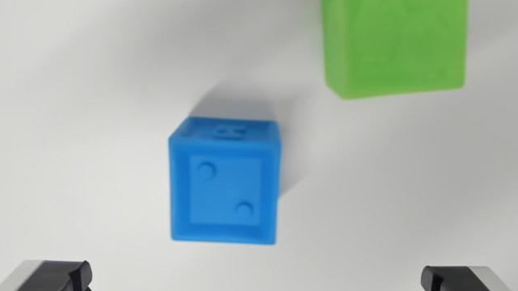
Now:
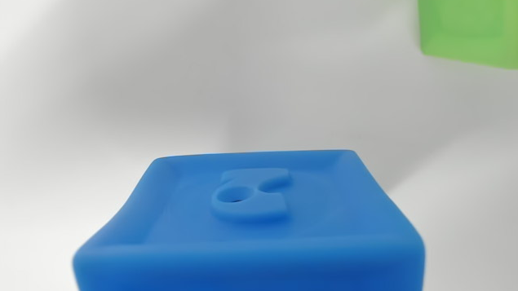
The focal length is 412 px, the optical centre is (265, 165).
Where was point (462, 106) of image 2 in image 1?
[349, 116]
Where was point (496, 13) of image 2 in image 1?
[341, 71]
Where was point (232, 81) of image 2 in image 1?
[214, 89]
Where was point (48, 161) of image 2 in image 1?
[97, 129]
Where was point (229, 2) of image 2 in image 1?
[216, 44]
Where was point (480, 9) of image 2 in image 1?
[338, 67]
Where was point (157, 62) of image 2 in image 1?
[170, 74]
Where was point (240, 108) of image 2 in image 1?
[218, 106]
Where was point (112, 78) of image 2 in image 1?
[143, 82]
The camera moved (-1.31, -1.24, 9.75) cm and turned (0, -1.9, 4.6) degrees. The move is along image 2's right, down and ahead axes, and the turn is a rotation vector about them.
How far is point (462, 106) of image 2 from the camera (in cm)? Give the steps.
In image 1: (349, 116)
Lens distortion: small
With the camera's turn undone = (349, 116) rotated by (0, 1.9, -4.6) degrees = (359, 108)
Shift in x = 359 - 462 = -103 px
Pixels from centre = 359 - 265 = 94 px
Depth = (focal length × move right - pixels from centre × move ahead) / shift = (412 × (-1.31) - 94 × 9.75) / (-103) = (-539.72 - 916.5) / (-103) = -1456.22 / (-103) = 14.1 cm
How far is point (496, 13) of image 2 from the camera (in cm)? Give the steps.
In image 1: (341, 71)
Lens distortion: small
With the camera's turn undone = (341, 71) rotated by (0, 1.9, -4.6) degrees = (347, 64)
Shift in x = 347 - 496 = -149 px
Pixels from centre = 347 - 265 = 82 px
Depth = (focal length × move right - pixels from centre × move ahead) / shift = (412 × (-1.31) - 82 × 9.75) / (-149) = (-539.72 - 799.5) / (-149) = -1339.22 / (-149) = 9.0 cm
